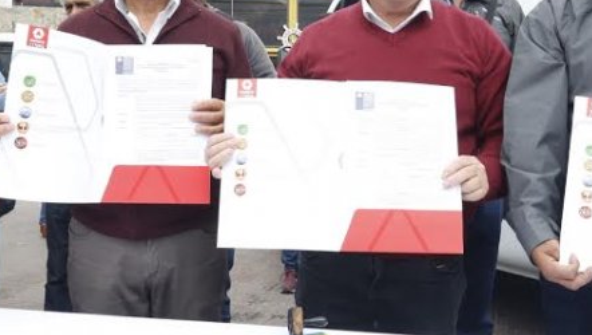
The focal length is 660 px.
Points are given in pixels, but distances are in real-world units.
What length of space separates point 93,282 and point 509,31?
210cm

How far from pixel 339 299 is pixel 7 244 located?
5003 mm

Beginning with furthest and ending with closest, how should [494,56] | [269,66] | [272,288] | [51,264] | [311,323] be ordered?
[272,288], [51,264], [269,66], [494,56], [311,323]

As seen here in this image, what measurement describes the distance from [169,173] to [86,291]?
61 centimetres

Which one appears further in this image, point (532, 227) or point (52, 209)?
point (52, 209)

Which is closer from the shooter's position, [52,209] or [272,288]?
[52,209]

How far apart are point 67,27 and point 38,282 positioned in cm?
334

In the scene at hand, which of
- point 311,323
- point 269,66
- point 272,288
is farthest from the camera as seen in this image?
point 272,288

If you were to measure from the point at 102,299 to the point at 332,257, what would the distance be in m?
0.82

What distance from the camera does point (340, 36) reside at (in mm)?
2206

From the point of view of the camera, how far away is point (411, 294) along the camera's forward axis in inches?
85.8

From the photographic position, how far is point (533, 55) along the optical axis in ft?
6.29

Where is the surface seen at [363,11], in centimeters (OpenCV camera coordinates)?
(23, -53, 221)

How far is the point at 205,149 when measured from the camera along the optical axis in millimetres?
2040

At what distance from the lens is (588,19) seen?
6.24ft

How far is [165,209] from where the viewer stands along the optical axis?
2305 millimetres

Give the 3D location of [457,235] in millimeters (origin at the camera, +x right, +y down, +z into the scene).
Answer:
(441, 182, 1848)

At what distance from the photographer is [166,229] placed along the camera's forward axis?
2320 mm

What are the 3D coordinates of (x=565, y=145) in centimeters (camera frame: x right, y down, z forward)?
(78, -7, 193)

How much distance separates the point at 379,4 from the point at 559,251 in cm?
94

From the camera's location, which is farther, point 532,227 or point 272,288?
point 272,288

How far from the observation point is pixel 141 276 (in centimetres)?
233

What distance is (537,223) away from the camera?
6.00 feet
